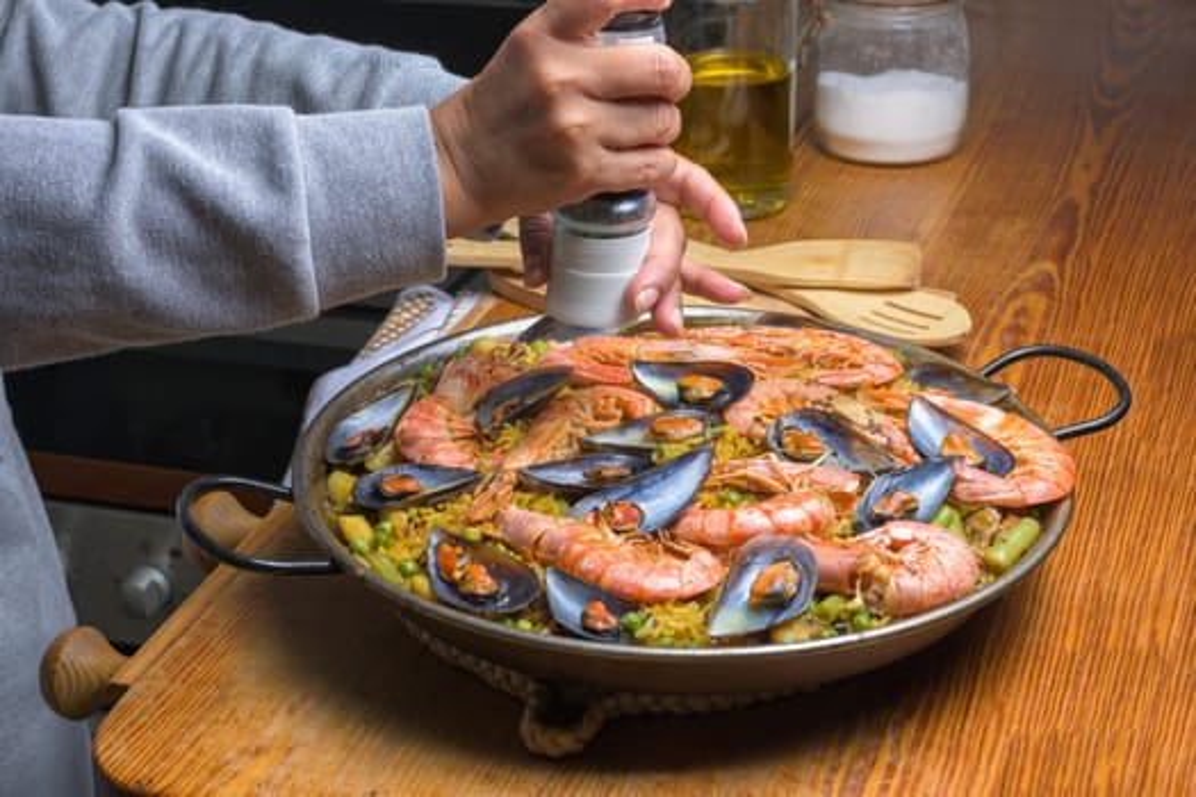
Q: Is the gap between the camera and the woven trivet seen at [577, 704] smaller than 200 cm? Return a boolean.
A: true
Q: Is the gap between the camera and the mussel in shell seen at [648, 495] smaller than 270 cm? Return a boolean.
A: true
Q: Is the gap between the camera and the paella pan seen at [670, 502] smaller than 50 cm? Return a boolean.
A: false
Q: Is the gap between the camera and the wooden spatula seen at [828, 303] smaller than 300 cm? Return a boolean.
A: true
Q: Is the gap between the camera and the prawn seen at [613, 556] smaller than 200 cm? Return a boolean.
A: true
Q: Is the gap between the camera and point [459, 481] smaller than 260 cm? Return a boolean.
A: true
